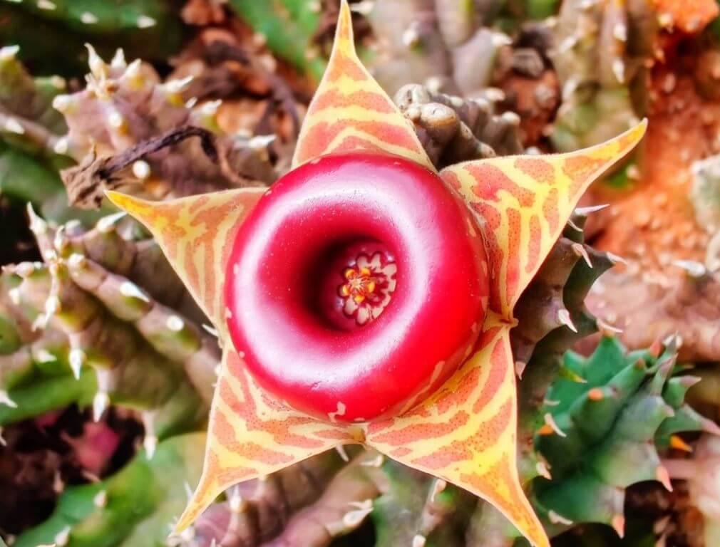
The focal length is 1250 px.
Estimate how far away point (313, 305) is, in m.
0.12
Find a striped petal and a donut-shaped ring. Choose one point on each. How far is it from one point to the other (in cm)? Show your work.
Striped petal: pixel (529, 206), depth ≈ 10.9 cm
Donut-shaped ring: pixel (356, 287), depth ≈ 11.3 cm
Gap in the image plane ≈ 1.7 cm
Depth gap = 11.3 - 10.9 = 0.4 cm
Distance = √(gap in the image plane² + depth gap²) = √(1.7² + 0.4²) = 1.7 cm
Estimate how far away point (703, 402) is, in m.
0.15
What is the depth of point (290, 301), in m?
0.11
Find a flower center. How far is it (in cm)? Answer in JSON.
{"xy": [367, 287], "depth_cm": 11.3}
